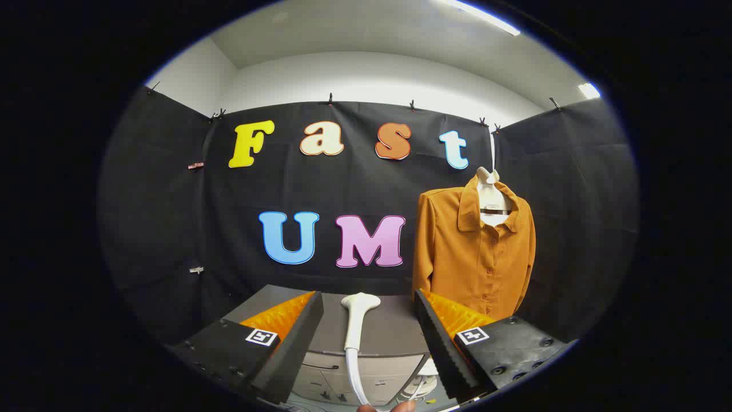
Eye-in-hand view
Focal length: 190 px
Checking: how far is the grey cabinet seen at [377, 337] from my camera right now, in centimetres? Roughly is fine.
35 centimetres
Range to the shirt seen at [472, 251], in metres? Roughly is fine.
0.40 metres
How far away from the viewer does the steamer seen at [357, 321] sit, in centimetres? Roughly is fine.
39 centimetres
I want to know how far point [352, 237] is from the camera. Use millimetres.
913 millimetres
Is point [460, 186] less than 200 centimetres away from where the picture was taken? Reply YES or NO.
YES
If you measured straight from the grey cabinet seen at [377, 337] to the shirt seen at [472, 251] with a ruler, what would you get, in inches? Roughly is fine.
13 inches
